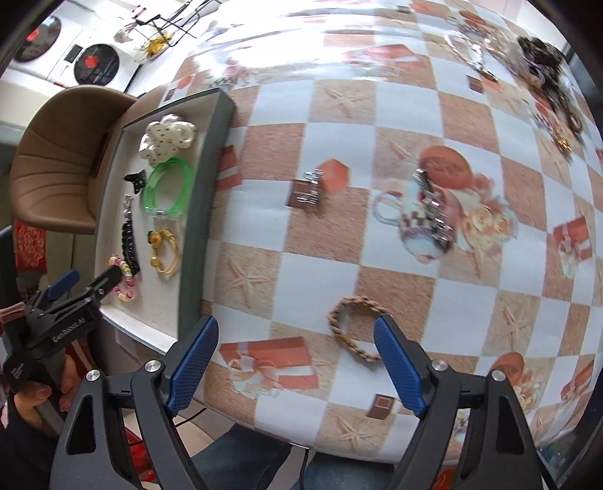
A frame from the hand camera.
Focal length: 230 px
how far away is the spot at pixel 203,185 from the camera in this shot
a. 35.1 centimeters
b. 20.5 centimeters
Answer:
b.
What is the direct line distance between the spot at pixel 203,185 and the spot at pixel 464,132?
a. 26.0 centimeters
b. 48.3 centimeters
Answer:
a.
I want to know how far the spot at pixel 186,296 is from the camera.
a. 6.4 centimeters
b. 35.3 centimeters
c. 11.3 centimeters
d. 20.0 centimeters
Answer:
d.
Please tell me the depth of the spot at pixel 314,314 as seen from the camera.
a. 55.4 centimeters
b. 19.1 centimeters
c. 32.5 centimeters
d. 11.2 centimeters
Answer:
b.
Where along the depth axis is the spot at pixel 311,129, counting from the camera?
a. 19.7 centimeters
b. 9.2 centimeters
c. 89.7 centimeters
d. 42.0 centimeters
Answer:
a.
Depth reading at the spot at pixel 464,132?
a. 15.2 centimeters
b. 33.2 centimeters
c. 22.5 centimeters
Answer:
a.
